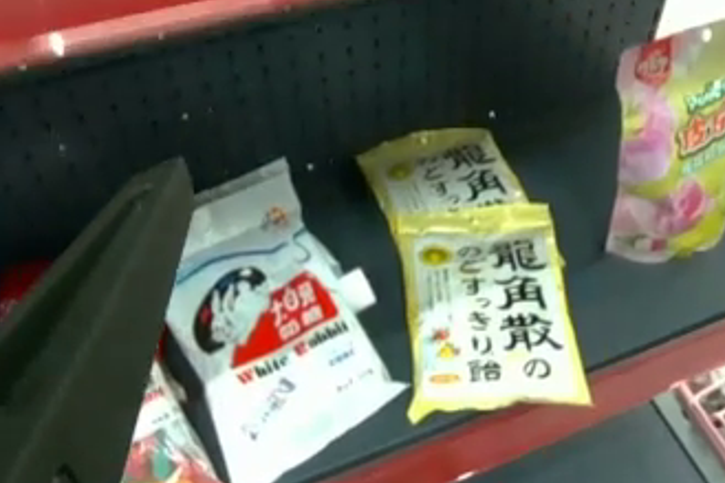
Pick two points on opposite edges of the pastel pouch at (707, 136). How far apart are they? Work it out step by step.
Actual size ≈ 19.5 cm
Edges: (700, 252), (716, 20)
Size in the image = √((716 - 700)² + (252 - 20)²) = 233 px
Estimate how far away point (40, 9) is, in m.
0.19
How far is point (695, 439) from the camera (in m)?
0.94
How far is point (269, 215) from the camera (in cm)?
58.1
